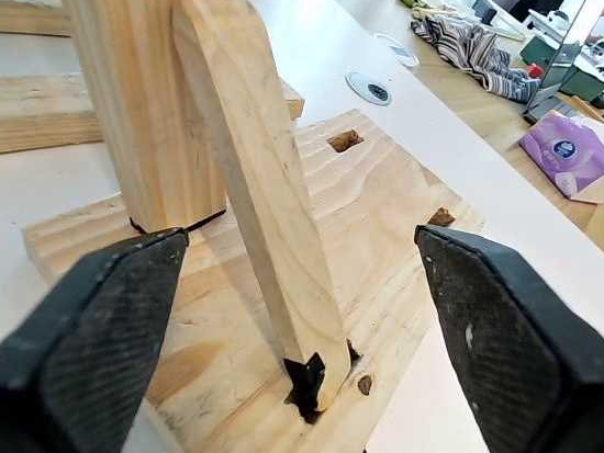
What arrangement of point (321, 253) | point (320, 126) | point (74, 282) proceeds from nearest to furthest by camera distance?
point (74, 282) → point (321, 253) → point (320, 126)

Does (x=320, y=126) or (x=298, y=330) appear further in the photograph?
(x=320, y=126)

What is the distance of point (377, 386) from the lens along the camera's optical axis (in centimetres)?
13.4

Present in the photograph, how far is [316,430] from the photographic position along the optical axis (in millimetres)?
114

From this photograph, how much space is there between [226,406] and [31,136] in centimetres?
15.2

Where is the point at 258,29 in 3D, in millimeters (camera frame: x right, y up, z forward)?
(-13, 57, 96)

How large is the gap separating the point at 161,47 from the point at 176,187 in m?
0.046

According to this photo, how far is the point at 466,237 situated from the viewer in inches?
3.26

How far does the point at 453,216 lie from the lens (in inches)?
9.02

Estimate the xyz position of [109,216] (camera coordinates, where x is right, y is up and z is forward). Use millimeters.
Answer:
(-79, 4, 137)

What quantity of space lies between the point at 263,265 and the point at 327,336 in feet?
0.119

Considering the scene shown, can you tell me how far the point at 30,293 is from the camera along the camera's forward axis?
0.404ft

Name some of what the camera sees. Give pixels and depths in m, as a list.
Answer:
- seat board (390,203): 0.213 m
- crossbar (257,191): 0.096 m
- upright leg (147,82): 0.094 m

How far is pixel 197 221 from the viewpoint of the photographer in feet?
0.456

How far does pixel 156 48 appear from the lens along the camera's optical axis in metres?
0.090

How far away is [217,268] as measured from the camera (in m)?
0.137

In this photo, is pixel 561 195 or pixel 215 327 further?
pixel 561 195

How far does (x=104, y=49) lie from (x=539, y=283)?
112 mm
